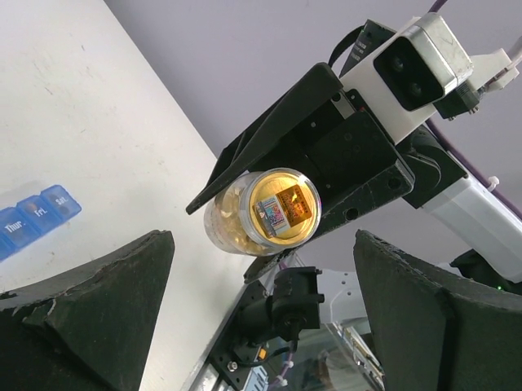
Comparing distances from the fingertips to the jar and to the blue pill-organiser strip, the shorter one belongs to the jar.
